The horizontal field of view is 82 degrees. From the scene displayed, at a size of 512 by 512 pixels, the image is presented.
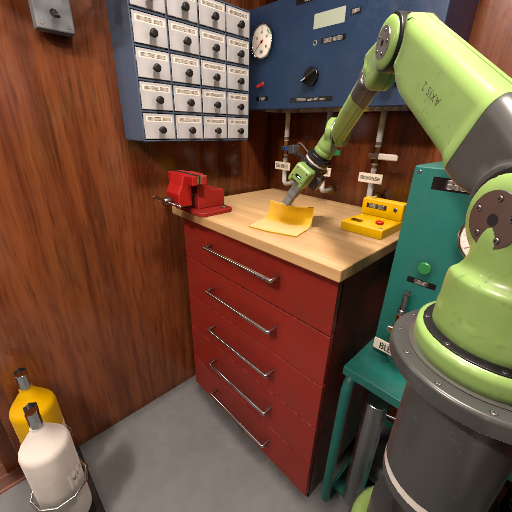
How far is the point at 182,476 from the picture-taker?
103.9 centimetres

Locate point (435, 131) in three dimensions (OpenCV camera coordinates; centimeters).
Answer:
(19.9, -13.8, 32.4)

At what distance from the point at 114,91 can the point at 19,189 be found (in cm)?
37.7

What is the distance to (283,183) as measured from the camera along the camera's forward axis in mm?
1236

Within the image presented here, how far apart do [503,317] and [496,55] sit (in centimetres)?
84.0

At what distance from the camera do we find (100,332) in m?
1.044

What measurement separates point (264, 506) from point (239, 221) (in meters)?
0.936

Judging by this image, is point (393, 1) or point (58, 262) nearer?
point (393, 1)

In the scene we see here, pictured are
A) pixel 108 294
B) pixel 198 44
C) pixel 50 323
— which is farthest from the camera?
pixel 108 294

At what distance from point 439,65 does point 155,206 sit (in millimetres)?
915

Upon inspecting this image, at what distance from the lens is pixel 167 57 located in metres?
0.792

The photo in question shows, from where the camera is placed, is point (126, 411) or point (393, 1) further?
point (126, 411)

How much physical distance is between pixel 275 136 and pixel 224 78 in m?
0.407

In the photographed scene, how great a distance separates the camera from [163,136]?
851mm

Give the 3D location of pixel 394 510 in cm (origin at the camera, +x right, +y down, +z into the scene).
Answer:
(19.1, 35.0, 40.2)

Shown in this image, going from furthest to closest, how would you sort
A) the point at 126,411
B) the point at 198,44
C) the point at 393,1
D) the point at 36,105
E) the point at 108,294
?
the point at 126,411 → the point at 108,294 → the point at 198,44 → the point at 36,105 → the point at 393,1

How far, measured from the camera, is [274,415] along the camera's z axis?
3.179ft

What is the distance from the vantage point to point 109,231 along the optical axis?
0.958m

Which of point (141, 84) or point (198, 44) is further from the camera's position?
point (198, 44)

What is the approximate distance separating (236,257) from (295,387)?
417 millimetres

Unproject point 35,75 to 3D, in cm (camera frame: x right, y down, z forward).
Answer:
(-54.3, -44.5, 72.0)

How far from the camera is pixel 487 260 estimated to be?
0.238 meters

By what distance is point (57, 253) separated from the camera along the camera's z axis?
34.37 inches
